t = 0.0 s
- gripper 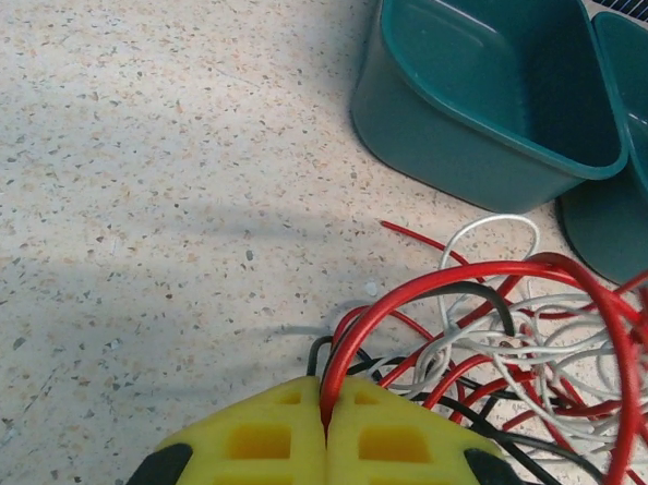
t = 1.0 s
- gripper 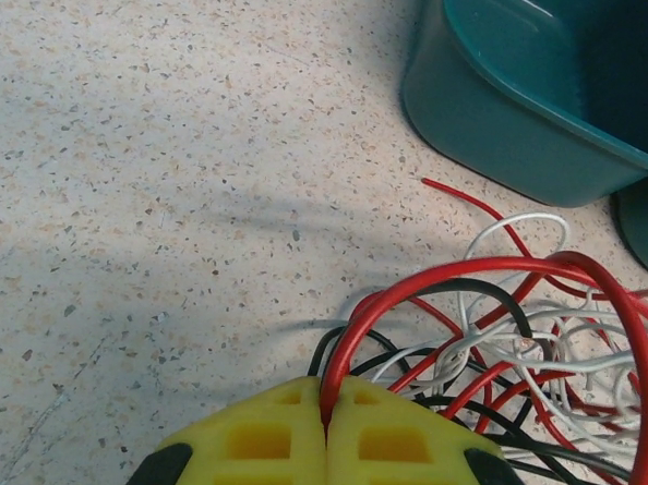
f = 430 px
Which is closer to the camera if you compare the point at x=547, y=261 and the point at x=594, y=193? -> The point at x=547, y=261.
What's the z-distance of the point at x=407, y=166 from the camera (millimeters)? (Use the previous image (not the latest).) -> 250 millimetres.
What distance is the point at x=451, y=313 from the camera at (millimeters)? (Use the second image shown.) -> 207 millimetres.
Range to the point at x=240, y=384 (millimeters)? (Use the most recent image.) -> 159 millimetres.
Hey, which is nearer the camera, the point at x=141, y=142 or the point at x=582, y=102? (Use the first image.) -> The point at x=141, y=142.
